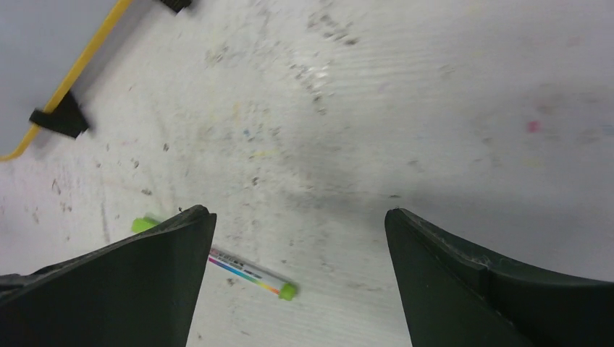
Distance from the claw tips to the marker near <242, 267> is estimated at 10 cm.
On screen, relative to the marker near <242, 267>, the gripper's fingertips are higher.
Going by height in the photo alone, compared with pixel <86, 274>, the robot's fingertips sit higher.
